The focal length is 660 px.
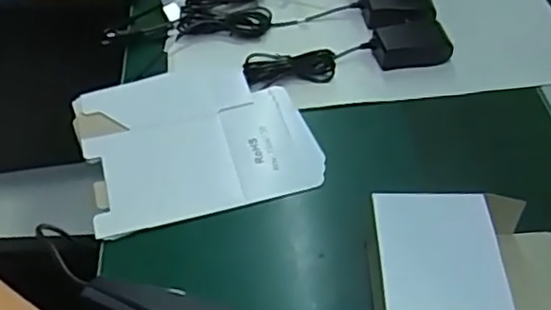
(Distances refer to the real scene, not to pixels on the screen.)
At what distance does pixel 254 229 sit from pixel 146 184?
98 millimetres

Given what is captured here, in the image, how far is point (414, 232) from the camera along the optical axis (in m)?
0.452

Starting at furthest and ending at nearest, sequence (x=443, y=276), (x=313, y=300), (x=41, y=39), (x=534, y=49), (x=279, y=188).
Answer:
(x=534, y=49), (x=41, y=39), (x=279, y=188), (x=313, y=300), (x=443, y=276)

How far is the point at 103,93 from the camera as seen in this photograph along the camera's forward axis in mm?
600

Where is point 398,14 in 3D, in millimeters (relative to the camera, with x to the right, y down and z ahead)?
(128, -146, 676)

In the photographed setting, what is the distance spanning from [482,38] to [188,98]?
2.485 ft

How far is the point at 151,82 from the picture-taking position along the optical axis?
61.5cm

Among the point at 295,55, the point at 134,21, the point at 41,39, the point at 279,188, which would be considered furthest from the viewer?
the point at 41,39

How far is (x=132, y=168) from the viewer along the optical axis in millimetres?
559

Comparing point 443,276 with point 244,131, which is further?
point 244,131

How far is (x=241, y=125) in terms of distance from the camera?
584mm

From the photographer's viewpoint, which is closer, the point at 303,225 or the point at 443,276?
the point at 443,276

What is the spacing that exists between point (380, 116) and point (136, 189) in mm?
232

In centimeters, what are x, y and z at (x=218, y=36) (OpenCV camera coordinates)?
(-6.0, -12.3, 68.0)

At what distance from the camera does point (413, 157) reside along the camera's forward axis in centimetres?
57.8

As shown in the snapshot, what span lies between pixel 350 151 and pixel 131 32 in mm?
265

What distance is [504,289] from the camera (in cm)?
42.5

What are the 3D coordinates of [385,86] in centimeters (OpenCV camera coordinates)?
(10.6, -6.6, 63.1)

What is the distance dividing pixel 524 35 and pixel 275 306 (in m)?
0.833

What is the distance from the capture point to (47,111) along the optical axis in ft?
3.019

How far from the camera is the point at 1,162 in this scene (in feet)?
3.293

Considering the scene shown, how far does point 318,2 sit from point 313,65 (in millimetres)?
118

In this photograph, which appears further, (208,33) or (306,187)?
(208,33)
